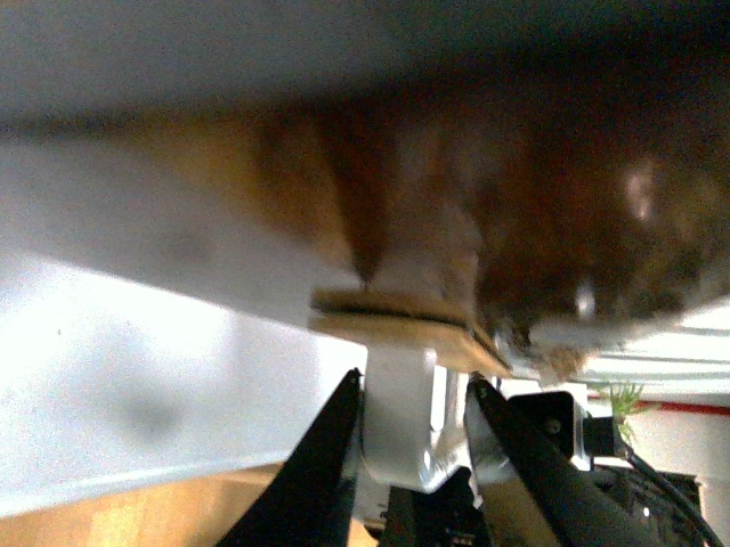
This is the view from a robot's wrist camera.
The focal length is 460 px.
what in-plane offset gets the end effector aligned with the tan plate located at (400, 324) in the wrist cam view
left 0.1 inches and up 0.8 inches

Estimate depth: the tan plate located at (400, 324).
~3.3 inches

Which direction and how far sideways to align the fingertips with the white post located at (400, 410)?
left 0.1 inches

